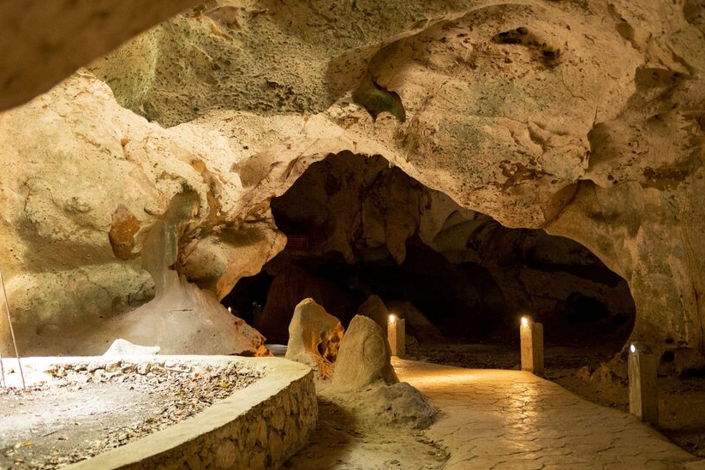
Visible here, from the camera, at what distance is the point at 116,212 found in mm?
11101

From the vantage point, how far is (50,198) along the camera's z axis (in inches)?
414

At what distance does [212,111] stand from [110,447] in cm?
525

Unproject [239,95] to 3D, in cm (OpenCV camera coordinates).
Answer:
(-153, -190, 824)

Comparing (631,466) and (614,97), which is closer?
(631,466)

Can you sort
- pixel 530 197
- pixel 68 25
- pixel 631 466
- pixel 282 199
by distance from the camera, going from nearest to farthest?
1. pixel 68 25
2. pixel 631 466
3. pixel 530 197
4. pixel 282 199

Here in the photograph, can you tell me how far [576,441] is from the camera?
6272 mm

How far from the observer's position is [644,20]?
5824mm

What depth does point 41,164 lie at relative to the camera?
10348 mm

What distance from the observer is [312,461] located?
598 centimetres

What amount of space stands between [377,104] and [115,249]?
575 centimetres

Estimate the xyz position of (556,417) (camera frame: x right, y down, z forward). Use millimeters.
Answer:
(2569, 2296, 7323)

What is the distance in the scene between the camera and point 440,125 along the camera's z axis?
1010cm

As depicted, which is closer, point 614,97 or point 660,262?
point 614,97

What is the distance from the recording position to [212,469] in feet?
14.9

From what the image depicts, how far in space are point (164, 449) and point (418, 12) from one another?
5.06m

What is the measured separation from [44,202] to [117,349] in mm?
3177

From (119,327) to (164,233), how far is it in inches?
79.3

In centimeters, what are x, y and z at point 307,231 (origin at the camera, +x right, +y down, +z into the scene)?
(-150, -11, 2043)

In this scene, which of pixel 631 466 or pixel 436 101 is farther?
pixel 436 101

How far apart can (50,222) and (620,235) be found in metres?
10.4

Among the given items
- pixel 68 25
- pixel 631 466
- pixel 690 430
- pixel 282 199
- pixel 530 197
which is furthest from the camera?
pixel 282 199

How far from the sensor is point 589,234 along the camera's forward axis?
1197cm
